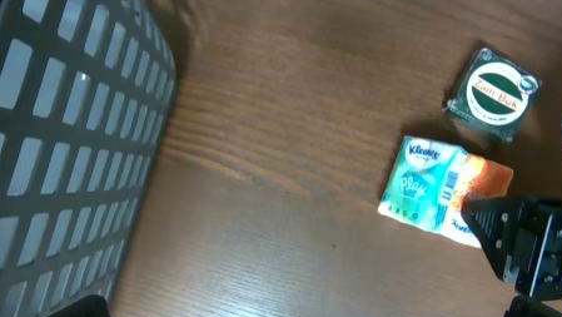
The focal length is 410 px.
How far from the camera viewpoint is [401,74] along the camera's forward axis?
383mm

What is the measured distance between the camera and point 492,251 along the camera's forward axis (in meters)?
0.290

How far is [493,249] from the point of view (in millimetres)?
289

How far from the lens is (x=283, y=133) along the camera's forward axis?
387mm

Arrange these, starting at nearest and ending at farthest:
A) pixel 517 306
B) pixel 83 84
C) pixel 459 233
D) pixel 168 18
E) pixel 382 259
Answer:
pixel 517 306, pixel 83 84, pixel 459 233, pixel 382 259, pixel 168 18

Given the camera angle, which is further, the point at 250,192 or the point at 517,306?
the point at 250,192

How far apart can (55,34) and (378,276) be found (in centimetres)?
31.1

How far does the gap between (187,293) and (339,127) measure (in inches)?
8.35

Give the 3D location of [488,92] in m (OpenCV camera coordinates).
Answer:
(0.185, -0.059, 0.352)

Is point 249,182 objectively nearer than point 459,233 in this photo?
No

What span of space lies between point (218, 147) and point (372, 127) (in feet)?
0.481

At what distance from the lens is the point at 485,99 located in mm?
352

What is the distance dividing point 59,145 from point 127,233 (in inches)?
6.43

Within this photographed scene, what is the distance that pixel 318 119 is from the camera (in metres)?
0.386

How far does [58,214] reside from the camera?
23.1cm

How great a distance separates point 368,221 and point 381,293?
0.224 ft

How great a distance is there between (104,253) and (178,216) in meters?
0.084

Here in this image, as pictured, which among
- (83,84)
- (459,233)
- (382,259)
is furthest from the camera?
(382,259)

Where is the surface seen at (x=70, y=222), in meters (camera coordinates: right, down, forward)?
(-0.126, 0.038, 0.248)

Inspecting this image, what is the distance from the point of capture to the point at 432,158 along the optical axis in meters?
0.336

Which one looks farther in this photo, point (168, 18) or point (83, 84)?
point (168, 18)

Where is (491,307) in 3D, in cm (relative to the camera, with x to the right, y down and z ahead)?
(19.5, 13.8, 35.9)

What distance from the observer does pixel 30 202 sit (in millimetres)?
199
